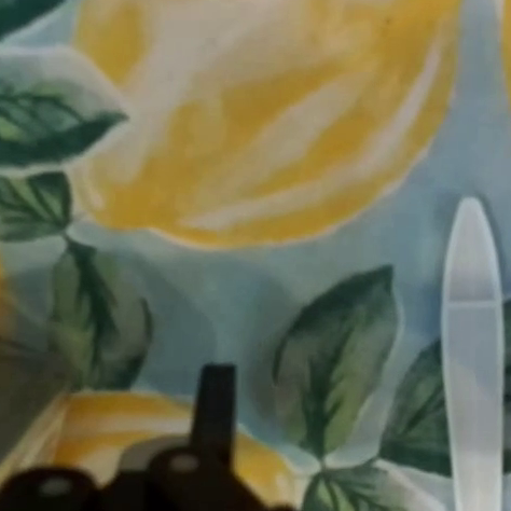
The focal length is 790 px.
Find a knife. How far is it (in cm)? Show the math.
Location: (474, 380)
Edge pixels: (444, 390), (503, 390)
Apparent size = 503 - 444 = 59 px
Actual size ≈ 1.2 cm
Depth = focal length × actual size / apparent size = 790 × 1.2 / 59 = 16.1 cm
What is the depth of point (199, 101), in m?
0.152
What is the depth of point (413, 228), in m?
0.155
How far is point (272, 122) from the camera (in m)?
0.151
